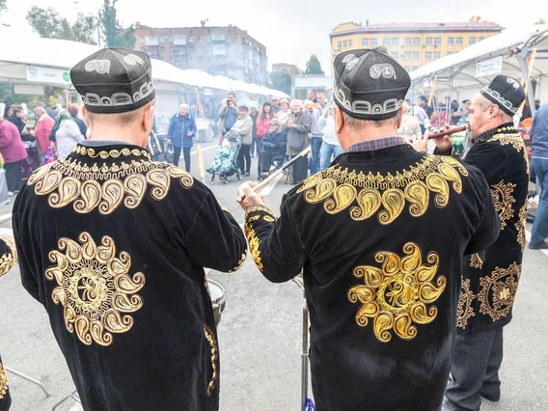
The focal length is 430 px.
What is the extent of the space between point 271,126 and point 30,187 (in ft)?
29.1

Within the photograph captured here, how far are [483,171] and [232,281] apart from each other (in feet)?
9.71

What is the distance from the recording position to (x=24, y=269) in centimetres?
152

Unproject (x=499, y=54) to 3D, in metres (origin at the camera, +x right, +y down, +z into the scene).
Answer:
(5.21, -3.49, 10.00)

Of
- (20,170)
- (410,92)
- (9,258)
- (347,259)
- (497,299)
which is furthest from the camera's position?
(410,92)

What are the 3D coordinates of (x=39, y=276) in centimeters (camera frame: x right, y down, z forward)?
(-79, 24, 145)

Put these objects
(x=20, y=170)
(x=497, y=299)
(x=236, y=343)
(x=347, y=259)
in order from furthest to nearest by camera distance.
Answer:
(x=20, y=170)
(x=236, y=343)
(x=497, y=299)
(x=347, y=259)

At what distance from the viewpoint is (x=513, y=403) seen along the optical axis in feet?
8.42

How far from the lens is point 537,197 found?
6556 millimetres

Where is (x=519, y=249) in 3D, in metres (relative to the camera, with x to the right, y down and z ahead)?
(1.26, 0.22, 2.21)

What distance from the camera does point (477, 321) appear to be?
7.34 ft

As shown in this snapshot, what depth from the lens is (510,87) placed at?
2237 mm

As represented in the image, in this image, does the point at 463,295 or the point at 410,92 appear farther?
the point at 410,92

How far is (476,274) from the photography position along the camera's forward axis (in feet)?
7.28

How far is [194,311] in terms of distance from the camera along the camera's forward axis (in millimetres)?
1448

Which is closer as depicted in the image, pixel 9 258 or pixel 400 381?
pixel 400 381

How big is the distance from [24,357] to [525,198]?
11.3ft

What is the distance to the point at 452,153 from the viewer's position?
247 centimetres

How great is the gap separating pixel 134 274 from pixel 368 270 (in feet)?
2.34

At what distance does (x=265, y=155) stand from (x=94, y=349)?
29.3ft

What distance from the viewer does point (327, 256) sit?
1327mm

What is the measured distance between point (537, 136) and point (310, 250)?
4831mm
